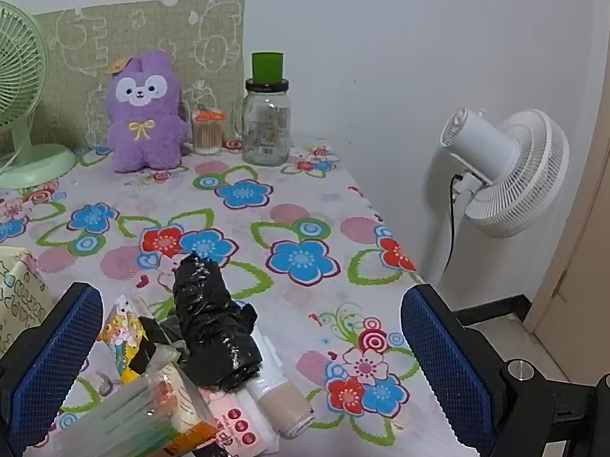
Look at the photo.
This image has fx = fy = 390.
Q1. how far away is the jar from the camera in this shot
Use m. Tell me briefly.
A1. The depth is 0.627 m.

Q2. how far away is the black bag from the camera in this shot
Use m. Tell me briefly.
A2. The depth is 0.240 m.

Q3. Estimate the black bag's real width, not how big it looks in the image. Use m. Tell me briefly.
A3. 0.054 m wide.

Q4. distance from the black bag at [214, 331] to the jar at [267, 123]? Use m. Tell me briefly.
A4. Best guess: 0.434 m.

